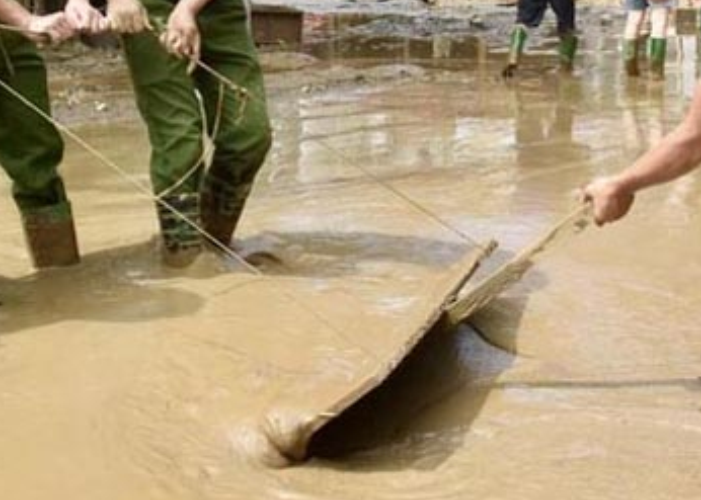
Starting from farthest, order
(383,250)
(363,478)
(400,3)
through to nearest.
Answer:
1. (400,3)
2. (383,250)
3. (363,478)

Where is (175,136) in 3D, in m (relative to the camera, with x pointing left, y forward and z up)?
(0.58, 4.66, 0.38)

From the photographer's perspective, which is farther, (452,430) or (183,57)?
(183,57)

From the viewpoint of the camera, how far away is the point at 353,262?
4.97 meters

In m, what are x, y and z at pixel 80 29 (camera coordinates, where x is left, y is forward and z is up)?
(0.80, 4.13, 0.65)

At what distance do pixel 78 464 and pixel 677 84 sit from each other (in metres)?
7.57

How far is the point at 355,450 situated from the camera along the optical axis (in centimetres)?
330

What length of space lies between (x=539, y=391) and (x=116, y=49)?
9.02m

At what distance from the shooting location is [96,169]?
6.95 metres

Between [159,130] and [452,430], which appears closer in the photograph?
[452,430]

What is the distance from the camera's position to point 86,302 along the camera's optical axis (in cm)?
434

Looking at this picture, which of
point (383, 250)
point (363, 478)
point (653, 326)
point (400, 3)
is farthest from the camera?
point (400, 3)

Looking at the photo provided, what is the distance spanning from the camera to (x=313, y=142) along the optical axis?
7778 millimetres

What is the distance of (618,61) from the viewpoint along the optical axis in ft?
37.8

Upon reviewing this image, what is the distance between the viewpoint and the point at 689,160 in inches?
124

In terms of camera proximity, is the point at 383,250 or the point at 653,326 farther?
the point at 383,250

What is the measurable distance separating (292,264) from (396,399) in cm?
143

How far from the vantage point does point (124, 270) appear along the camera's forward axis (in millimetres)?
4769

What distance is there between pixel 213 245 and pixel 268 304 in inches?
24.7

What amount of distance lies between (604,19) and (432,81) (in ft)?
21.9

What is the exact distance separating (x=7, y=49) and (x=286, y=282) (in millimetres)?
1157

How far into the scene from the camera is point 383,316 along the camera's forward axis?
13.8 ft

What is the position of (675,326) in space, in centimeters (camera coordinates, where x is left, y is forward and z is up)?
(-97, 417, -23)
